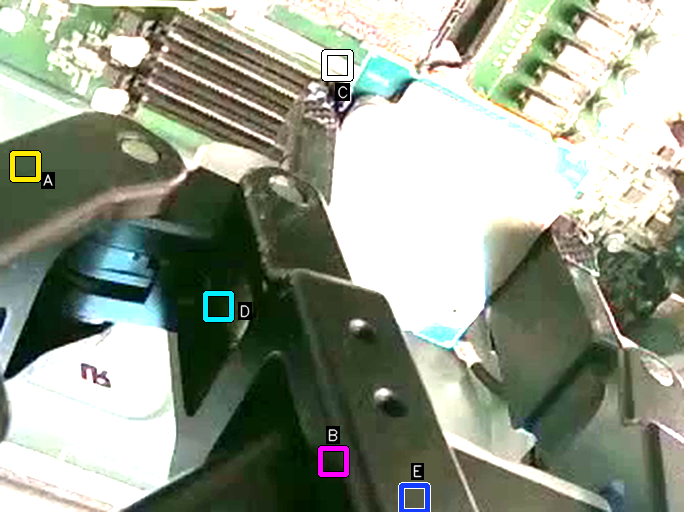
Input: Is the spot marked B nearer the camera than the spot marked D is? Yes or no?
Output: yes
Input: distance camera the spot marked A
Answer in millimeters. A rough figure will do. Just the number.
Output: 94
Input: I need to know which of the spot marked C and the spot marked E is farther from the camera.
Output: spot marked C
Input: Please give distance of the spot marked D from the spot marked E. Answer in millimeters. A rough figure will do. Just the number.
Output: 48
